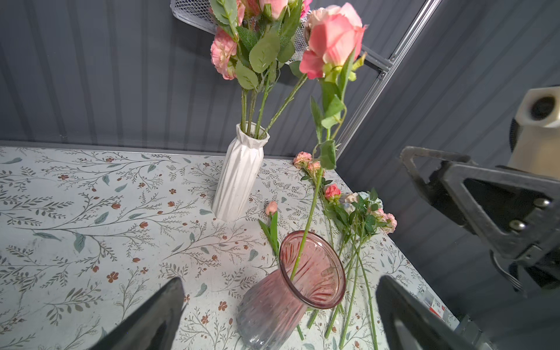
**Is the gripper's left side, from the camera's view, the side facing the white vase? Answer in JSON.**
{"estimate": "yes"}

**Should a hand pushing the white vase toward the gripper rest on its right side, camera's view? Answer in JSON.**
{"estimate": "no"}

